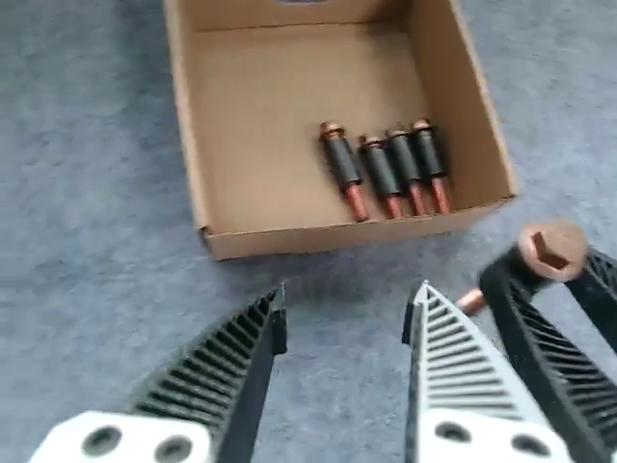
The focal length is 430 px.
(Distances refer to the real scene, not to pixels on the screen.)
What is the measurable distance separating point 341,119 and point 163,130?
0.129 metres

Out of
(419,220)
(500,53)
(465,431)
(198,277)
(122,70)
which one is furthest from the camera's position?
(500,53)

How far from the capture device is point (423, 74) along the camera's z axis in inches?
13.14

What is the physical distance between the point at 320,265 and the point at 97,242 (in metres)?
0.145

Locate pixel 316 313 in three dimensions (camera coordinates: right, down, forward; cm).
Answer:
(0.6, 5.4, 28.3)

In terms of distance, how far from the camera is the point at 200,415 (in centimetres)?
8.0

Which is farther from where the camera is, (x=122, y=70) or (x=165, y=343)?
(x=122, y=70)

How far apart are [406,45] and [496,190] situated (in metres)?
0.156

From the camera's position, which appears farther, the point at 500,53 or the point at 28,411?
the point at 500,53

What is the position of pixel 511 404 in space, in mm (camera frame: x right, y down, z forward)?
(39, 33, 84)

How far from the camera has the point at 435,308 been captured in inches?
4.57

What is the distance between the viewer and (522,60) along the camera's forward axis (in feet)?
1.180

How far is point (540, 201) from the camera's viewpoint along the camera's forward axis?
1.056 ft

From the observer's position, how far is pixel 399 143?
0.304 metres

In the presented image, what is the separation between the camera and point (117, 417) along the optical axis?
2.92 inches

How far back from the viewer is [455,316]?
11.1 centimetres

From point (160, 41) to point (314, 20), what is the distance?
12.0 cm

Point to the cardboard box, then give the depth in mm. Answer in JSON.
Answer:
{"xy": [192, 155], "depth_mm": 233}
